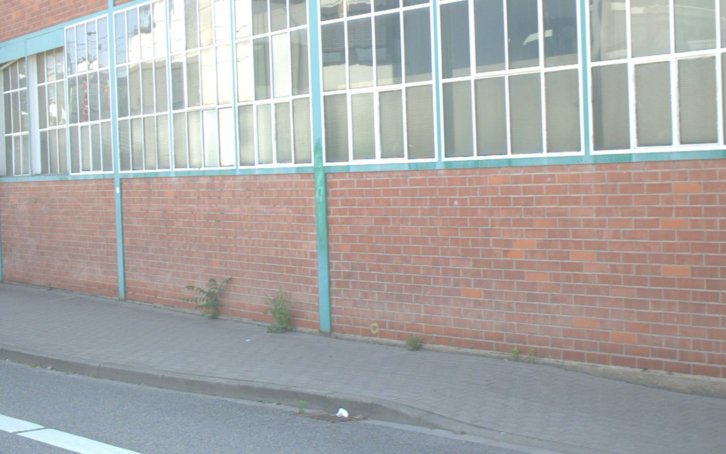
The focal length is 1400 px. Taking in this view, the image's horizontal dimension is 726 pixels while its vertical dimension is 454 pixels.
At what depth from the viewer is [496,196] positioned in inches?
441

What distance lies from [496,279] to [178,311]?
5660 mm

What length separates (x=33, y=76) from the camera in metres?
20.9

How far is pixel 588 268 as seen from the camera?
1044 cm

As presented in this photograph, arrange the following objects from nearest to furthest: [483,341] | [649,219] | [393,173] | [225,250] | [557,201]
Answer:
1. [649,219]
2. [557,201]
3. [483,341]
4. [393,173]
5. [225,250]

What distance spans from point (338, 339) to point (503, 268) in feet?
7.79

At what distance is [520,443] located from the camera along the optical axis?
8.70m

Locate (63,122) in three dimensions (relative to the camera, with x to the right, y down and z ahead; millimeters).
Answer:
(-4237, -1466, 19819)

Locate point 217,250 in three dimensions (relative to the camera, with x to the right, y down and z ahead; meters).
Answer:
(-1.57, 0.25, 15.11)

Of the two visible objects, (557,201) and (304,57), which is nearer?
(557,201)

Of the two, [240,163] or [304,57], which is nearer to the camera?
[304,57]

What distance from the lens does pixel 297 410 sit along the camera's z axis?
10.3m

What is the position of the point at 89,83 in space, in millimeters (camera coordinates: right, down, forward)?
(-3557, -1846, 18225)

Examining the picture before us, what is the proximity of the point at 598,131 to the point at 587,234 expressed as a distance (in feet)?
2.53

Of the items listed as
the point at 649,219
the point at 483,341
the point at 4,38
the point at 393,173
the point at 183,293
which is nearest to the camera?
the point at 649,219

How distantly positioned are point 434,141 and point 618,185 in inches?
118

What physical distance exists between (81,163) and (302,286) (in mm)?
6179

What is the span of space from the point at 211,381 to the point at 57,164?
382 inches

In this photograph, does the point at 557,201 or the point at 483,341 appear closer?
the point at 557,201

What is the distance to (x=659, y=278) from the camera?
32.5 ft

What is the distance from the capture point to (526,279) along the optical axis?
10969mm

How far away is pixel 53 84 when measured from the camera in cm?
1988

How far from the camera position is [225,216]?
49.0 ft
